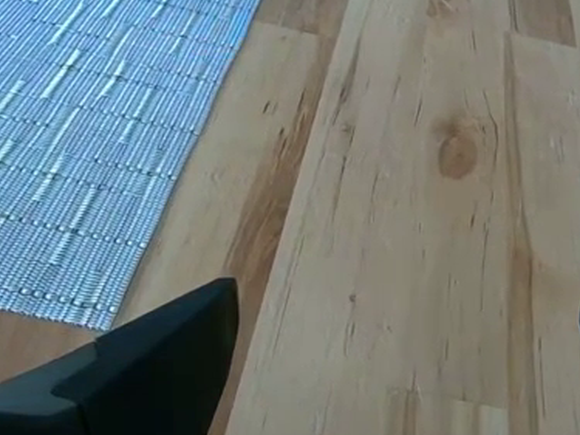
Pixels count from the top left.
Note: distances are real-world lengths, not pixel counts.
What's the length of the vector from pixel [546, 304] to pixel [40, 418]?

17.4cm

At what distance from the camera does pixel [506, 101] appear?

23.7cm

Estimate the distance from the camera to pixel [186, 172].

20.8cm

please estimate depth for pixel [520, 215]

20.0cm

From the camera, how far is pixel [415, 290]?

18.1cm

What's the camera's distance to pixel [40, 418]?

5.7cm

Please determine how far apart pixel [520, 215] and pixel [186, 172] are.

13.9cm

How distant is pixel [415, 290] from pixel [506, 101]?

11.9cm

